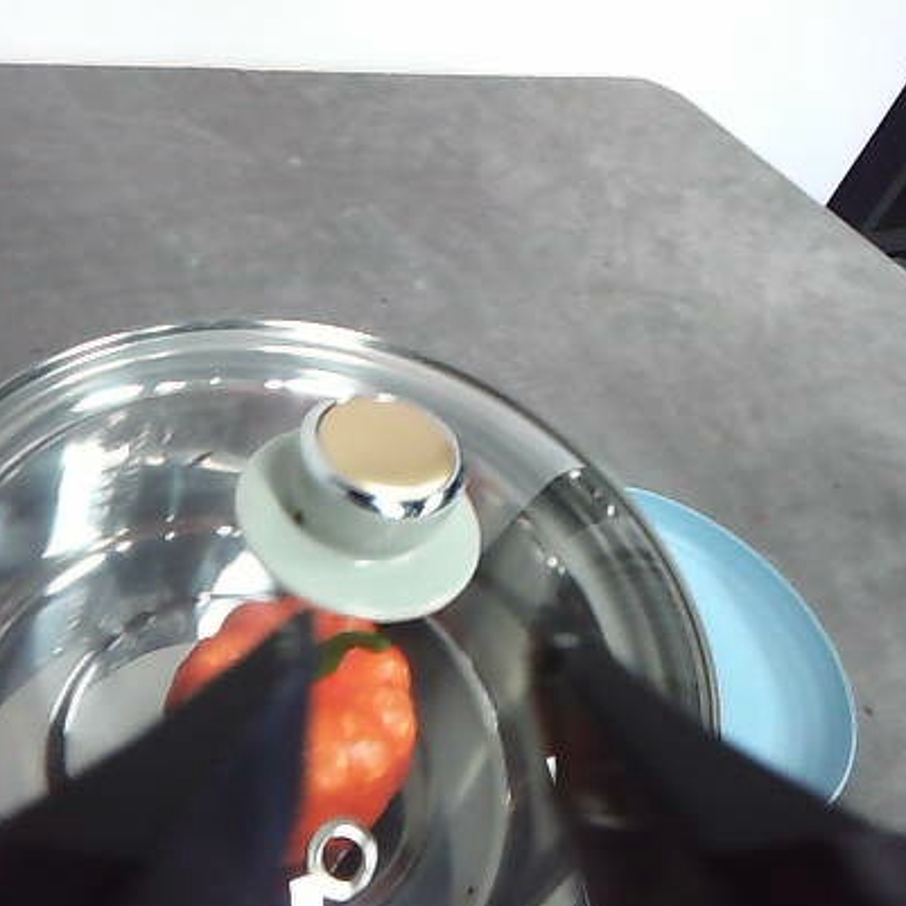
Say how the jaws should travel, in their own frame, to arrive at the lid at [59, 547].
4.8 inches to the left, 3.3 inches down and 7.7 inches forward
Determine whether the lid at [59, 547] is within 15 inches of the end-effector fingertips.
yes
